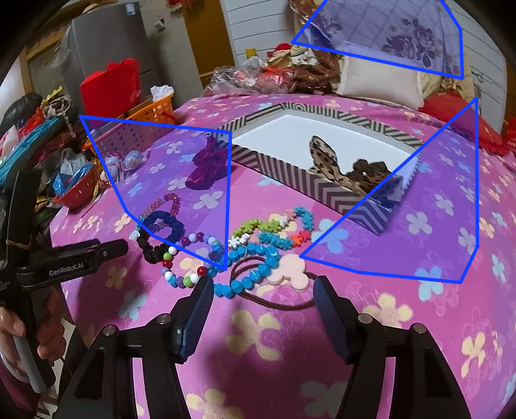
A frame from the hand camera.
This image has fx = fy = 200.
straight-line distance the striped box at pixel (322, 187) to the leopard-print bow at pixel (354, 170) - 7 centimetres.
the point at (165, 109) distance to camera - 48 centimetres.
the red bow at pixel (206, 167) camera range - 28 centimetres.
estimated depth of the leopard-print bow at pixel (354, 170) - 22 centimetres.
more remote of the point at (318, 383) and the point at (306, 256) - The point at (306, 256).
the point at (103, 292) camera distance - 18 centimetres.
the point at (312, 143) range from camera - 22 centimetres.
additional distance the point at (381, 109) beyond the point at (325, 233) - 23 centimetres.
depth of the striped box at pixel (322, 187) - 20 centimetres.
